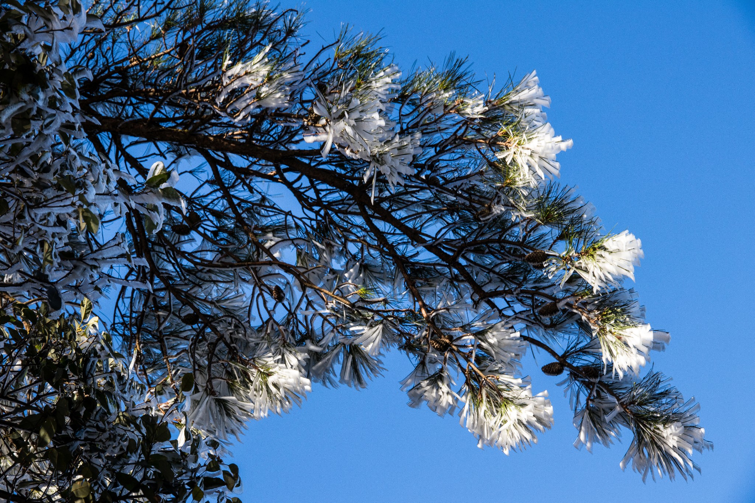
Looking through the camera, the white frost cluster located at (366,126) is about 1.7 metres away.
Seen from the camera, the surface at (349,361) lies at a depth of 2.0 metres.
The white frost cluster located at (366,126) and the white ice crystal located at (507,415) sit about 0.6 metres from each other.
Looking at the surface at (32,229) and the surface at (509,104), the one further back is the surface at (509,104).
